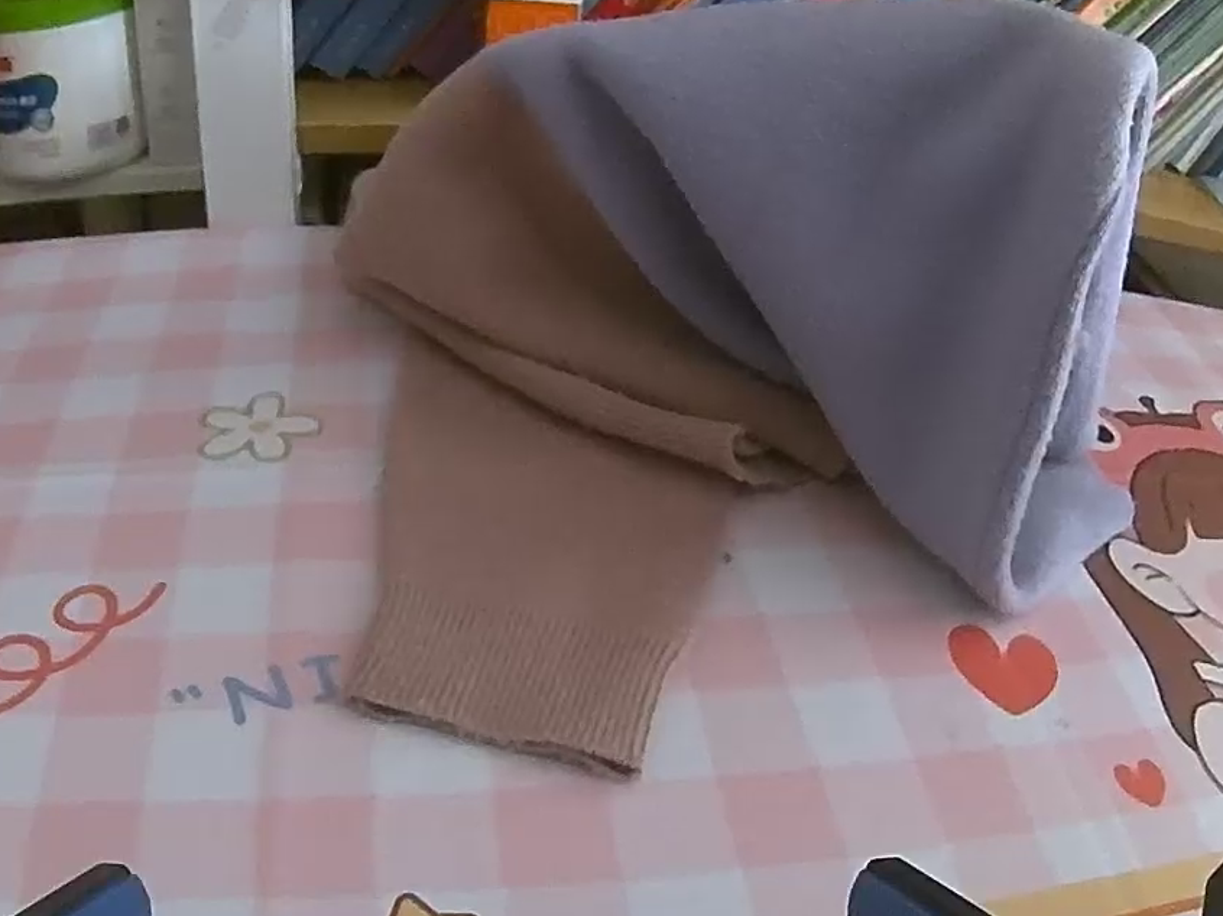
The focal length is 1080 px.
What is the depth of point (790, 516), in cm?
31.3
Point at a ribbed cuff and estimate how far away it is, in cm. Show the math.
Position in the image: (544, 687)
Edges: (364, 638), (653, 710)
Apparent span = sqrt((653 - 364)**2 + (710 - 638)**2) = 298 px
Physical span ~ 7.2 cm
Distance from the camera = focal length * physical span / apparent span = 1080 * 7.2 / 298 = 26.1 cm
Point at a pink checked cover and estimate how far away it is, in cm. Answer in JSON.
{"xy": [22, 595], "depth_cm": 27.1}
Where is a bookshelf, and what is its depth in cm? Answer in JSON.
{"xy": [343, 119], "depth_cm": 44.0}
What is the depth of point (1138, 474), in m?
0.347
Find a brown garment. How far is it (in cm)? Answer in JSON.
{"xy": [544, 562], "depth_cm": 28.4}
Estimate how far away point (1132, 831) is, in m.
0.234
